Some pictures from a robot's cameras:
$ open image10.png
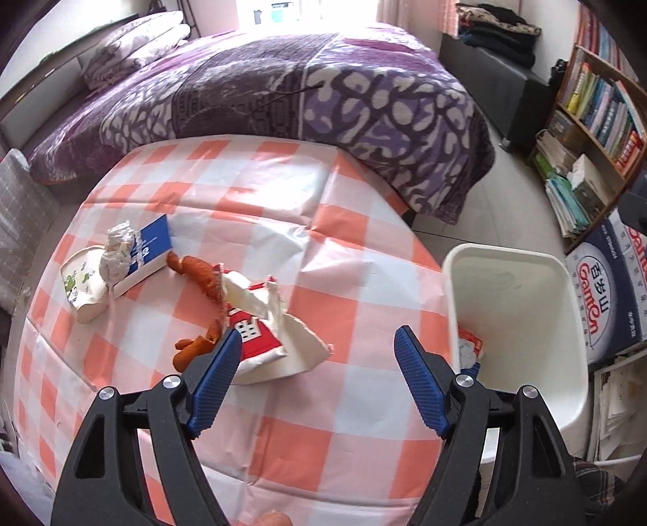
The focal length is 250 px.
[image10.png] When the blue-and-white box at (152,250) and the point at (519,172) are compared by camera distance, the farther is the point at (519,172).
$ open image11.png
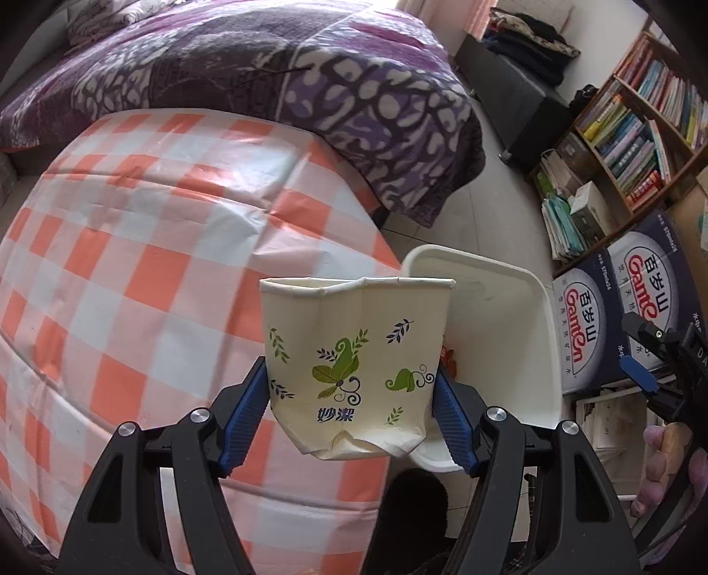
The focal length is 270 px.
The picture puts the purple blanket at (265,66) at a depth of 28.0 cm.
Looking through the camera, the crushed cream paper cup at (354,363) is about 9.9 cm away.
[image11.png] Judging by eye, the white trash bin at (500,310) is 36.9 cm from the camera.
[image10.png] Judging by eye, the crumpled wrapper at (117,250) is 19.3 cm from the camera.
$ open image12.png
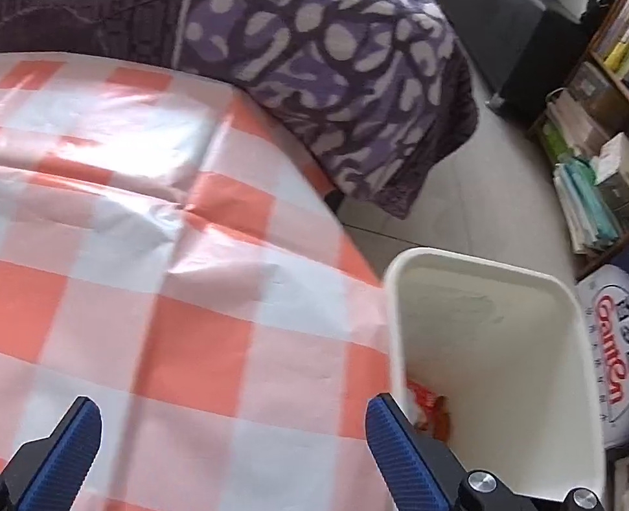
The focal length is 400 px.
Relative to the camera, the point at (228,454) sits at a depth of 17.9 cm.
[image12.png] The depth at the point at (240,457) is 18.0 cm.
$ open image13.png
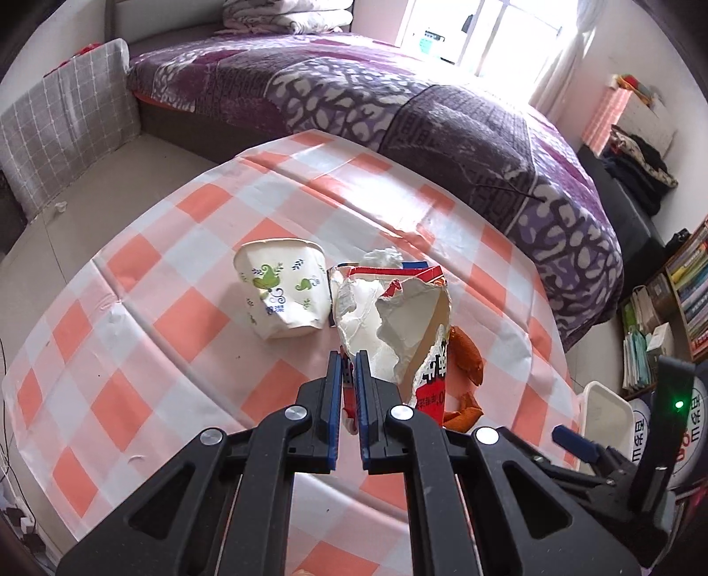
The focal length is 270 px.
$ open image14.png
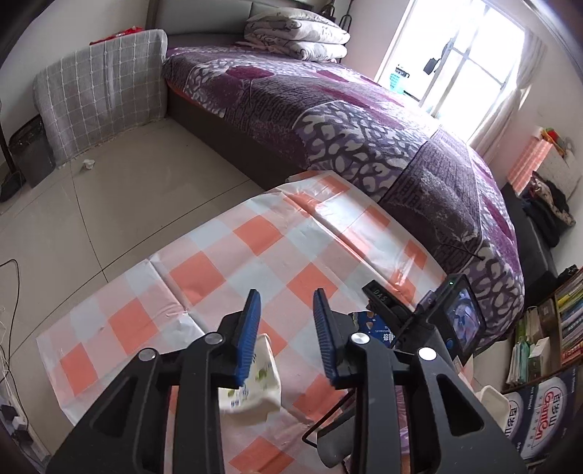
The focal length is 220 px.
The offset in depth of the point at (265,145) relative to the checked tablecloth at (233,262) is 31.4 cm.
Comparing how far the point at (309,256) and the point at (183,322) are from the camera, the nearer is the point at (183,322).
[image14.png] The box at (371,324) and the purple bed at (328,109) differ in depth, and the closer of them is the box.
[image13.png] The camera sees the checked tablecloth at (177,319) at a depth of 21.4 cm.
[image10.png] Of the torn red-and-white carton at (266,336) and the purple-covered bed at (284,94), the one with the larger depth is the purple-covered bed.
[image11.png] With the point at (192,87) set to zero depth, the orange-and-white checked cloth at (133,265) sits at -8.8 cm.
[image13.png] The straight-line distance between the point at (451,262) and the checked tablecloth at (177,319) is 29.8 cm.
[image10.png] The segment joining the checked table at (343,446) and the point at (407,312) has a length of 12.5 cm.
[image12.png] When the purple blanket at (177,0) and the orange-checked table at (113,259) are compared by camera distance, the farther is the purple blanket.
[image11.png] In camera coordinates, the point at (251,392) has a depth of 8.8 cm.
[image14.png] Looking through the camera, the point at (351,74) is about 122.5 cm away.
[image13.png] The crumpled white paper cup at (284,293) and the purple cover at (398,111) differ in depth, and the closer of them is the crumpled white paper cup.
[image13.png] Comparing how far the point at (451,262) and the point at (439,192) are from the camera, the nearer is the point at (451,262).
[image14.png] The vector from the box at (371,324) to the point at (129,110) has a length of 125.0 cm.
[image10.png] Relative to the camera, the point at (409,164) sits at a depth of 34.6 cm.
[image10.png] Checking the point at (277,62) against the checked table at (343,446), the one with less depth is the checked table at (343,446).
